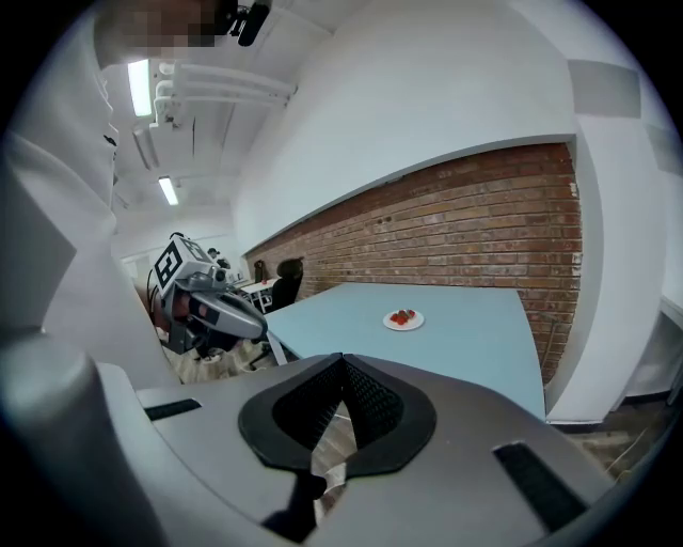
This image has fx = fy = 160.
Q1. how far away is the plate at (414, 325) from the camera in this shot
A1. 54.2 centimetres

Q2. Could you estimate how far the point at (326, 331) is from the camera?
A2. 65.3 centimetres

Q3. Is the distance from the camera to the point at (271, 158) greater than the distance to the point at (291, 392)?
A3. yes

Q4. Is the point at (229, 163) in excess of 90 centimetres from the lens?
A4. yes

Q5. Determine whether the point at (304, 388) is positioned at a distance of less than 20 centimetres from the camera.
A5. yes

Q6. is the camera less than 200 centimetres away from the point at (314, 171)
A6. yes

Q7. I'd like to know the distance between the plate at (414, 325) and the point at (229, 163).
A7. 343.4 centimetres

Q8. depth of the point at (477, 205)
A8. 64.1 centimetres

